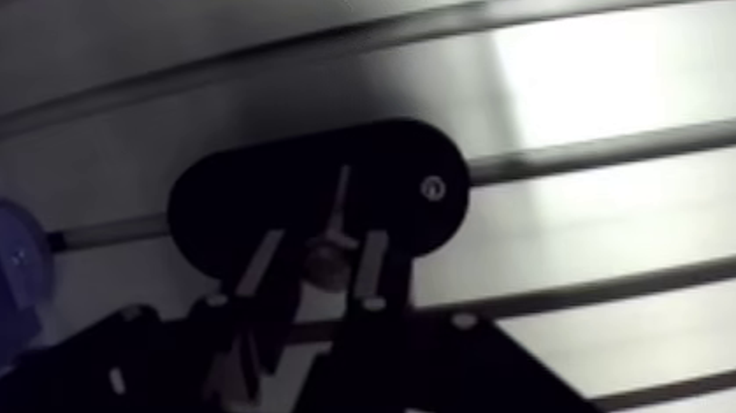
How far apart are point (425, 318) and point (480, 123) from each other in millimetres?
94

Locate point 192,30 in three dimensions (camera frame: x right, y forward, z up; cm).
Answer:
(-6.0, 21.5, 5.8)

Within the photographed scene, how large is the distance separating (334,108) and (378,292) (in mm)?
90

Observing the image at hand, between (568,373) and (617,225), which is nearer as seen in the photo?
(617,225)

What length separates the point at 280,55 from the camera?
8.66 inches

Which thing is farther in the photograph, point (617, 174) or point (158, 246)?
point (158, 246)

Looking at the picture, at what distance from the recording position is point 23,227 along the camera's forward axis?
0.245 m

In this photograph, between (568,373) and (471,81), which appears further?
(568,373)

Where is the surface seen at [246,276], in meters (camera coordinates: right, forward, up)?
(-0.028, 0.151, -0.016)

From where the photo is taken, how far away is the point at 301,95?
0.713ft

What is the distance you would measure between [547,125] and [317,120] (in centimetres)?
7.4

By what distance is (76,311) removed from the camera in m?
0.262

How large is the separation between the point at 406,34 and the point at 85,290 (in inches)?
6.43

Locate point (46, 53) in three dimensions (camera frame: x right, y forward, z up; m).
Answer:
(-0.121, 0.226, 0.055)

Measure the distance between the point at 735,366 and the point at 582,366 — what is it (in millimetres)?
62

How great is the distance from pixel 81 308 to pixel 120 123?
3.28 inches

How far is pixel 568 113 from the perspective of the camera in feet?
0.675

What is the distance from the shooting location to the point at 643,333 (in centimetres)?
22.8

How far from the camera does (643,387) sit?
0.774 ft

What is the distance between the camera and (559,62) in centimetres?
20.1

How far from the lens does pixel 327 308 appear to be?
243 millimetres
